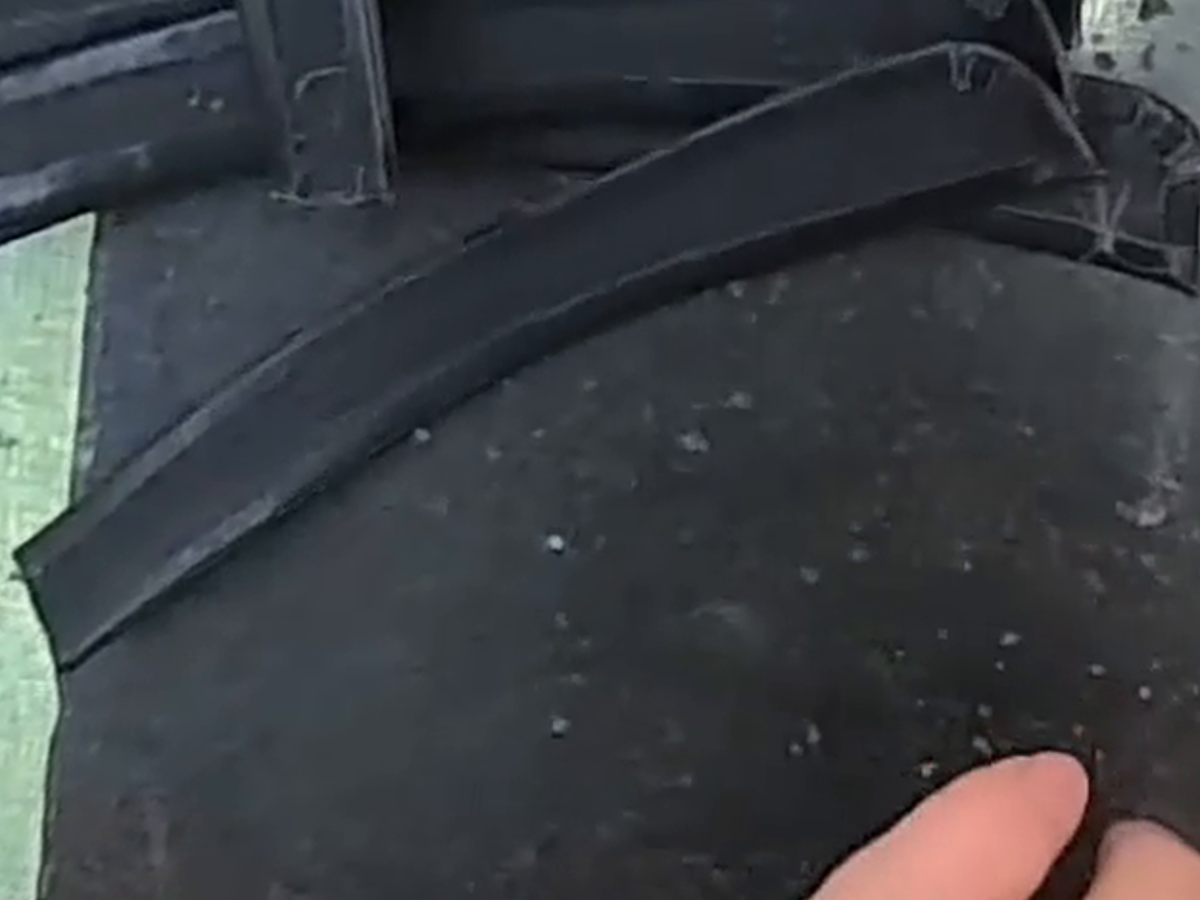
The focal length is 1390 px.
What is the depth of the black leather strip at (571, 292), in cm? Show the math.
Edges: (24, 571), (1036, 80)
True span ≈ 15.6 cm
Span in pixels = √((1036 - 24)² + (571 - 80)²) = 1125 px
Distance from the camera = focal length · true span / span in pixels = 1390 · 15.6 / 1125 = 19.3 cm
